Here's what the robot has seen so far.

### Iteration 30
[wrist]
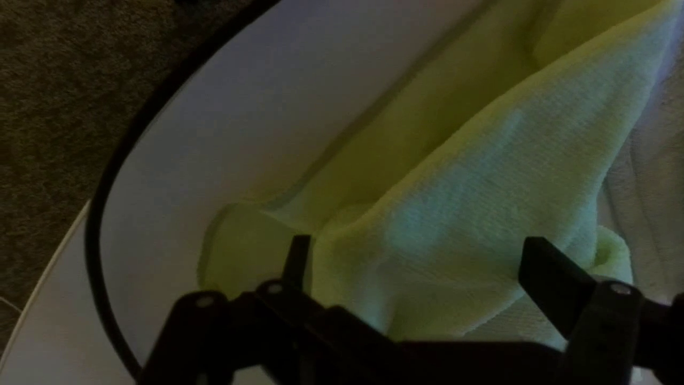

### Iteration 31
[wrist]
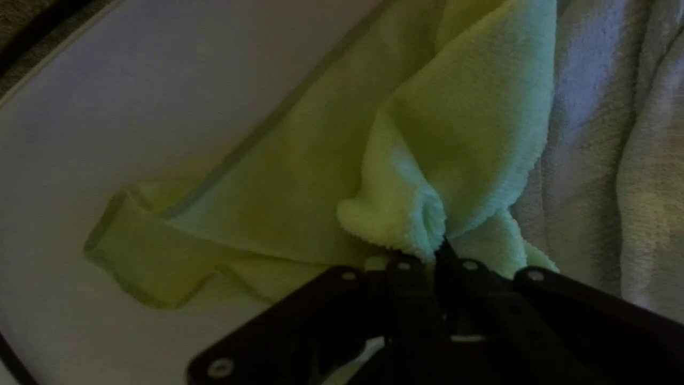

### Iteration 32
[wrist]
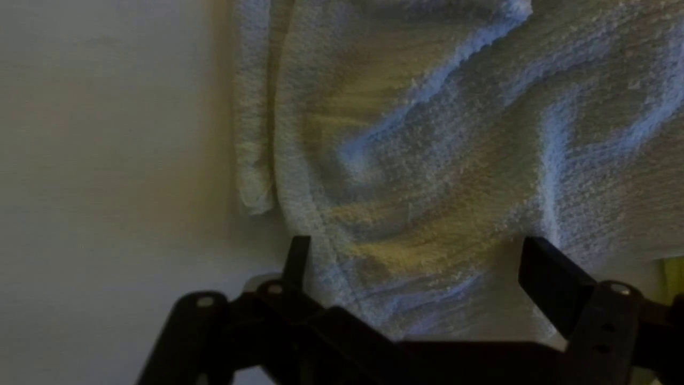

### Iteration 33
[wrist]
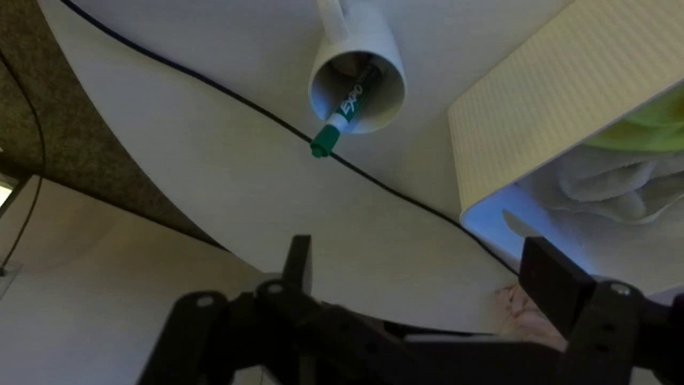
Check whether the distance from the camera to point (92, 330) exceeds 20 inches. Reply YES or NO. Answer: YES
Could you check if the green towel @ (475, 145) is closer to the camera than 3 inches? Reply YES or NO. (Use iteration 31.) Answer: NO
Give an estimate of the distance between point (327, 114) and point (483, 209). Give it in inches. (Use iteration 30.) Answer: 3.2 inches
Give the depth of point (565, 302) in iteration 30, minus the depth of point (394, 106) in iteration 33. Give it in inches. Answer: -8.1 inches
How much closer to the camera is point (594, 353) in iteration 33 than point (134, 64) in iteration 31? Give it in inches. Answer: 3.3 inches
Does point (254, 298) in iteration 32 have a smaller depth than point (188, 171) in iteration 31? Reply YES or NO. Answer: YES
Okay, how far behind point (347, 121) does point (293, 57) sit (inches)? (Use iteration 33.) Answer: 2.9 inches
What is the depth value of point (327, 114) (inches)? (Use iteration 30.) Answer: 7.2 inches
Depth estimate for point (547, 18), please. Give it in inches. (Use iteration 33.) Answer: 14.8 inches
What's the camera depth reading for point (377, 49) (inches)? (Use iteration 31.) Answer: 6.7 inches
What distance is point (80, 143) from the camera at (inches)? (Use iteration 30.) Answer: 36.1 inches
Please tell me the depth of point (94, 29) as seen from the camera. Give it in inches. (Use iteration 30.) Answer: 33.3 inches
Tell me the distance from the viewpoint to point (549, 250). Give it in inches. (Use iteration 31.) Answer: 8.1 inches
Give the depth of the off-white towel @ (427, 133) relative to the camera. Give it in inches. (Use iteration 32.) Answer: 6.2 inches
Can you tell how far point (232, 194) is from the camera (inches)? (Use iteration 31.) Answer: 7.4 inches
